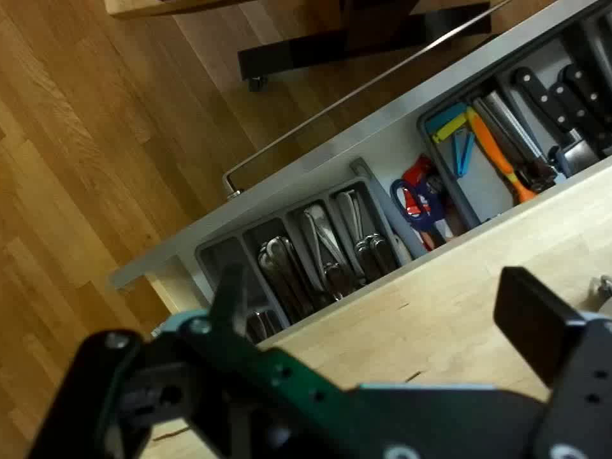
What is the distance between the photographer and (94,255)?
1.488 m

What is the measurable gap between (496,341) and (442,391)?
43.5cm

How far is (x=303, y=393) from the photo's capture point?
0.086 metres

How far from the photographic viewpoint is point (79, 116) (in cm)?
139.5

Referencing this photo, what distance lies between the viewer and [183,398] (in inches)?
4.50

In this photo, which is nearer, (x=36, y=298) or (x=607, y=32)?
(x=607, y=32)

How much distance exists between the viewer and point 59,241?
4.874ft

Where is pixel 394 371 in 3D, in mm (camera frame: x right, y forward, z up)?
(94, 504, -152)

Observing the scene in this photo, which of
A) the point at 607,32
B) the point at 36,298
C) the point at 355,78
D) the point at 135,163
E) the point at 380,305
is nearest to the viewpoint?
the point at 380,305

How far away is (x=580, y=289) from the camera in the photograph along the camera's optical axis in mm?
475

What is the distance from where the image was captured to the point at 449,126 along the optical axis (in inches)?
23.85

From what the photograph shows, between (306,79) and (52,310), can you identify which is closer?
(306,79)

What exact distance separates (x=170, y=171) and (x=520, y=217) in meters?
1.146

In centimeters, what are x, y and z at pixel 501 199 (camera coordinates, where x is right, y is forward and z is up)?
(25.4, 62.6, 4.0)

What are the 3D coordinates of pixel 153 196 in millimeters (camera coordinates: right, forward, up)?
(-475, 1431, 104)

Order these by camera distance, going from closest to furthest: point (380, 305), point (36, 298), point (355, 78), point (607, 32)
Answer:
point (380, 305)
point (607, 32)
point (355, 78)
point (36, 298)

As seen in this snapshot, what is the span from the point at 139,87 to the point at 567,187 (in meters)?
1.233

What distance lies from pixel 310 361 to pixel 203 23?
3.706ft

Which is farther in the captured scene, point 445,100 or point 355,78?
point 355,78

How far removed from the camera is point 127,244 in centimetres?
147.1

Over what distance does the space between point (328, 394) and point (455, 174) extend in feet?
1.897

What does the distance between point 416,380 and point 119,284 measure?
0.348 m

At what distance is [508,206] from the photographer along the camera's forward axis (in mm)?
628
